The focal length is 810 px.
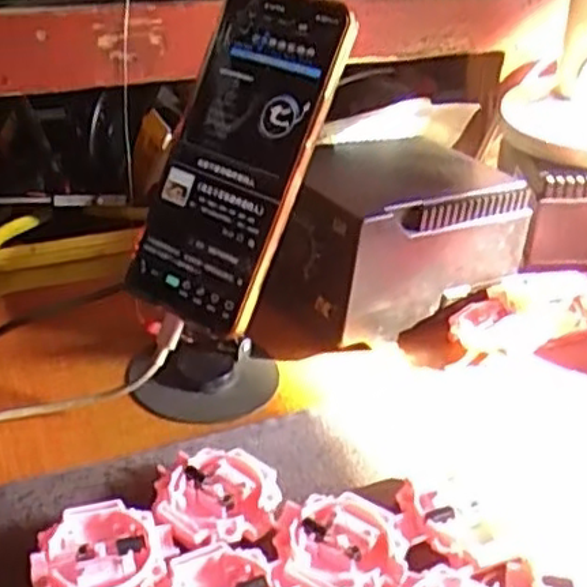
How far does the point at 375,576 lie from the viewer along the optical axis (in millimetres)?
320

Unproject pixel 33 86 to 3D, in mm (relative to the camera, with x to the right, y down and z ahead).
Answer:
(-153, -122, 463)

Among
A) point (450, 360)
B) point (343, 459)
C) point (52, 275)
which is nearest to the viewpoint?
point (343, 459)

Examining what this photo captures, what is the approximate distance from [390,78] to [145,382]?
60.5 cm

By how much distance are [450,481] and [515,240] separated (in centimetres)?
20.2

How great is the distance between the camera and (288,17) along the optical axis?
1.275ft

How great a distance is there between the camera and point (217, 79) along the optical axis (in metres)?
0.406

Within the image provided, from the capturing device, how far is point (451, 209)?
472mm

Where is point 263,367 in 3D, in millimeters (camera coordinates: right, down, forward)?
(-17, 42, 464)

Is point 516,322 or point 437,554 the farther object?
point 516,322

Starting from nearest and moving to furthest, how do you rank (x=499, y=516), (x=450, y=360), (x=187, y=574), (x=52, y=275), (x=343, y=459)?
(x=187, y=574)
(x=499, y=516)
(x=343, y=459)
(x=450, y=360)
(x=52, y=275)

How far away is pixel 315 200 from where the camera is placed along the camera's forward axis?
1.526 ft

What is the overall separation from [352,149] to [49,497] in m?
0.311

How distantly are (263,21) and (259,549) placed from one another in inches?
9.73

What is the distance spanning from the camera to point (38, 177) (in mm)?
667

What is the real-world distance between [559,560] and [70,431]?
0.778 ft

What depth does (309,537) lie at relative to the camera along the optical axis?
0.337 meters

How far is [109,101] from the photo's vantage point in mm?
570

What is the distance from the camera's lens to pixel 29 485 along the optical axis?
14.25 inches

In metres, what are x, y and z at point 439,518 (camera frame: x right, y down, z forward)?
(0.062, 0.095, 0.352)

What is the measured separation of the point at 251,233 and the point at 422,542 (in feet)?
0.515

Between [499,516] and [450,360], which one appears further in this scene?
[450,360]

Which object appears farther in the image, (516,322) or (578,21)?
(578,21)
